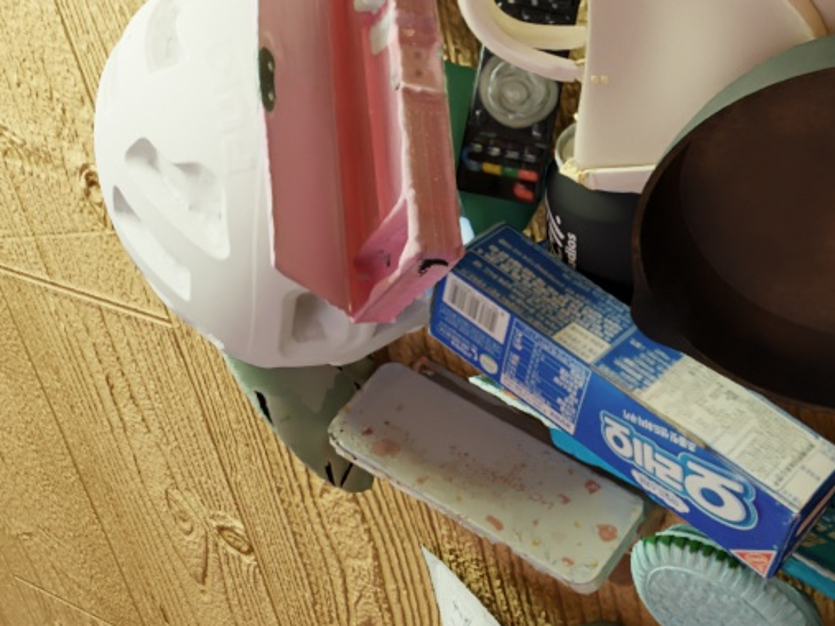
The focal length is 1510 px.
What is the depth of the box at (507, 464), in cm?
101.2
